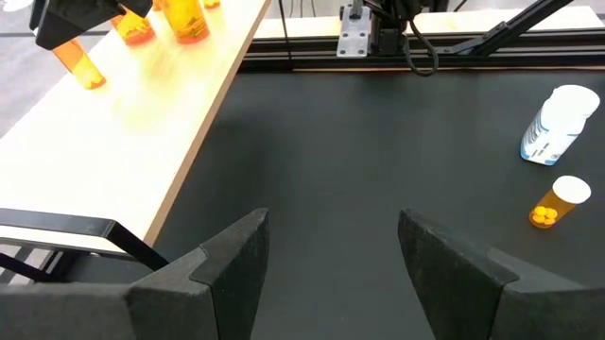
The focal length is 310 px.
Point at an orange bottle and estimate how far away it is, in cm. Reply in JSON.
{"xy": [130, 25], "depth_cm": 34.1}
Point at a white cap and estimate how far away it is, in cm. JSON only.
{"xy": [570, 188], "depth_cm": 27.6}
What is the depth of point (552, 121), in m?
0.322
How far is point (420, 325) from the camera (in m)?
0.278
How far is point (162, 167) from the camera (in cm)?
23.3
